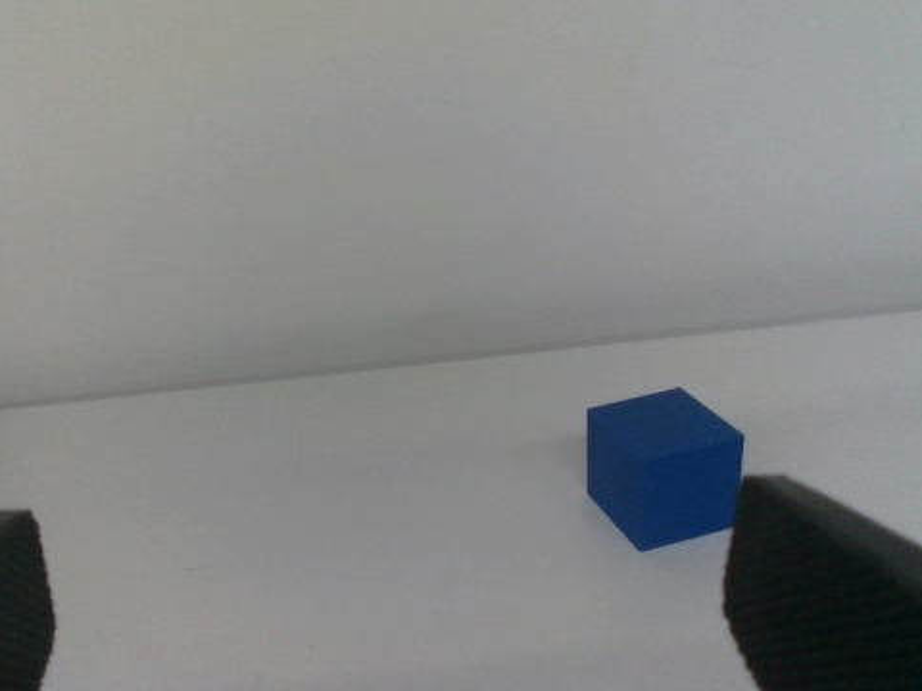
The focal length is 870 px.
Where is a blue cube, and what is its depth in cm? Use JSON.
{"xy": [665, 450], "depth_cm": 38.9}
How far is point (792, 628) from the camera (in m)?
0.103
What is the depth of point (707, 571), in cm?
38.8
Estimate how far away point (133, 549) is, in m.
0.447
